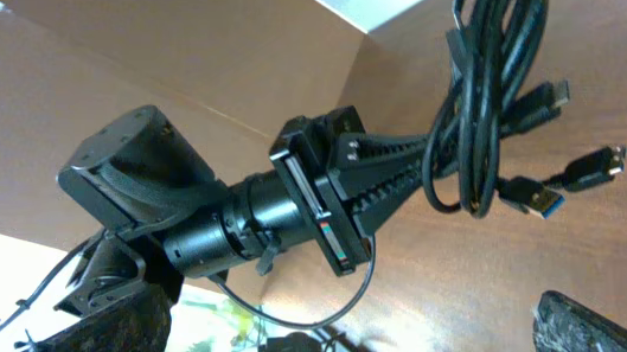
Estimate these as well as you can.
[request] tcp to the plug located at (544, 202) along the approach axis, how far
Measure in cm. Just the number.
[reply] 7.8
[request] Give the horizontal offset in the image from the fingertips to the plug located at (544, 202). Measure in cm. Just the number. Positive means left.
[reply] -8.4
